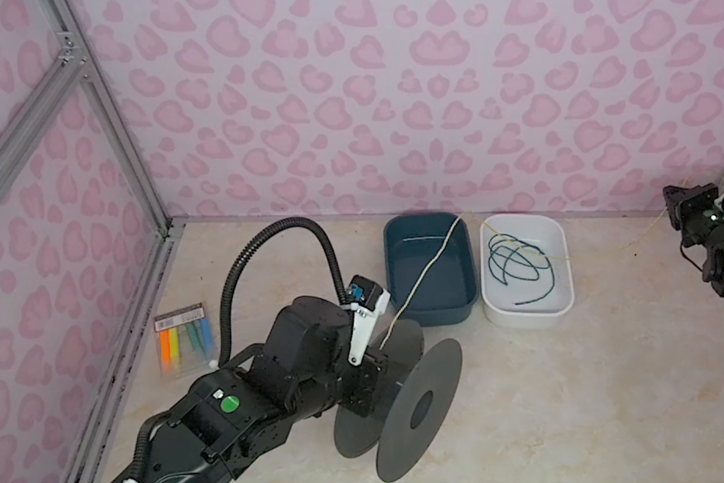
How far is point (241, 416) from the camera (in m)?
0.486
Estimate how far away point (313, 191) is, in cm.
121.7
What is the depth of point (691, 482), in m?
0.878
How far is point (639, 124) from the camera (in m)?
1.101
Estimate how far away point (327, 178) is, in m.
1.192
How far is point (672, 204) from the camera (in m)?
0.915
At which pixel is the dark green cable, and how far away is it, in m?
(549, 261), 1.150 m
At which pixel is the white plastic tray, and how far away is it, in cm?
(526, 274), 112.0 cm
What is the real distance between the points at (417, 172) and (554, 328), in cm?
41.5
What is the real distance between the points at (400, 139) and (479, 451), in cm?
59.4
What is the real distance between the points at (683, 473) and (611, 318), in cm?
29.7
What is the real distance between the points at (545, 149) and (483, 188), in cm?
15.1
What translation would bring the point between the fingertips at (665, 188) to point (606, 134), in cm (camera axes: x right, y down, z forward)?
-6.5, -11.9, 11.4
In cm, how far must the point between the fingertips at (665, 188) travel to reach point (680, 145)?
18.8
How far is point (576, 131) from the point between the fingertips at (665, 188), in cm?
20.6
